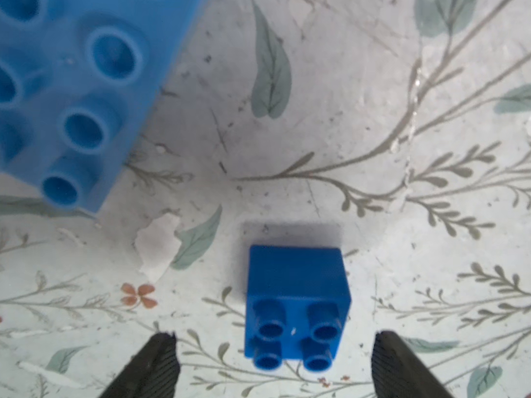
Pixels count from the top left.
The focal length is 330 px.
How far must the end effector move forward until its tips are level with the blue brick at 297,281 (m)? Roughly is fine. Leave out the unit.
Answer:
0.01
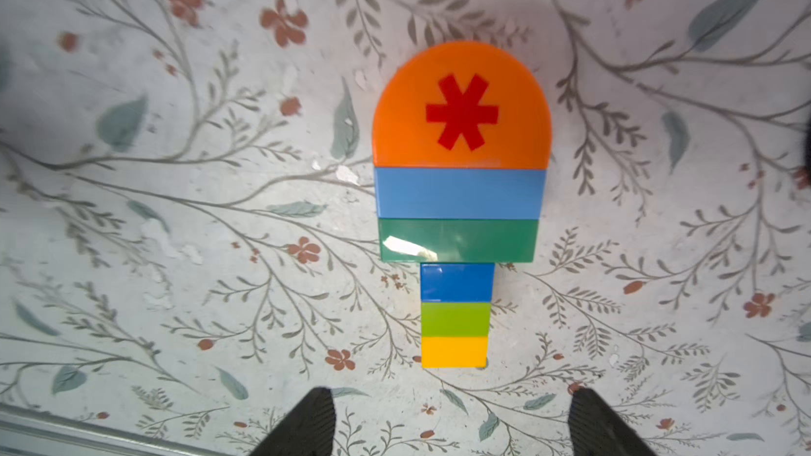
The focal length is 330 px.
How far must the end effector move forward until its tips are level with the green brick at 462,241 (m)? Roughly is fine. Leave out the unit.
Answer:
0.05
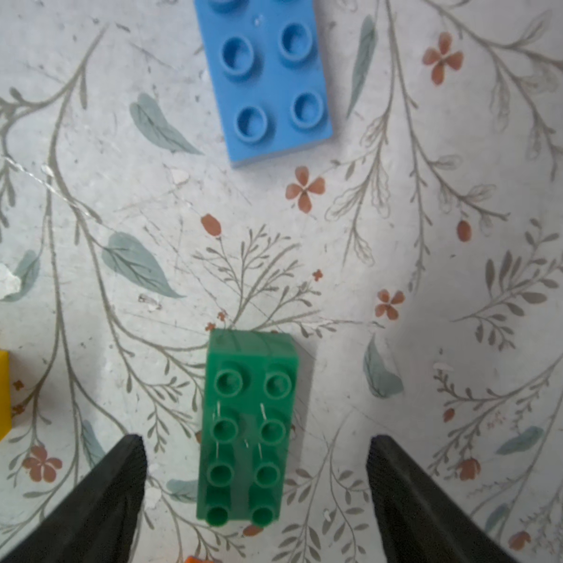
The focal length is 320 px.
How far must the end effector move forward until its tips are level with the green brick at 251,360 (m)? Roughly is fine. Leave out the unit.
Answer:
0.02
